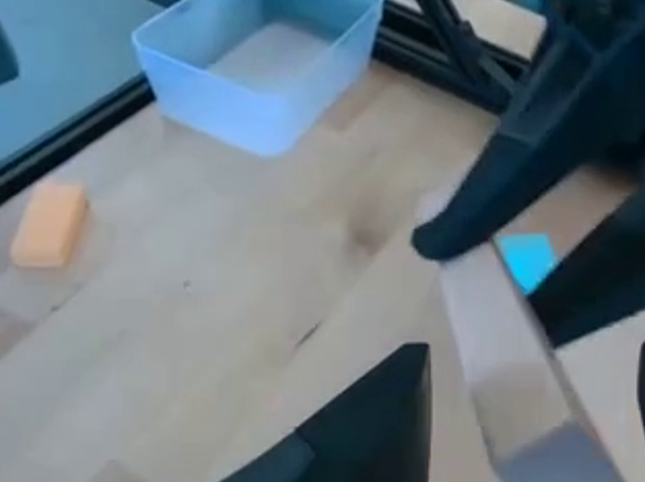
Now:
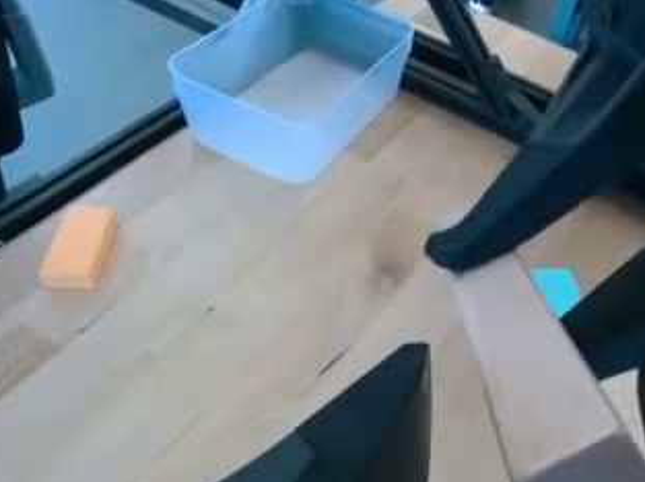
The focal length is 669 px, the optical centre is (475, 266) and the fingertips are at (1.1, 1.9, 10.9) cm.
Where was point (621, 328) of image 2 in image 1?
[587, 299]
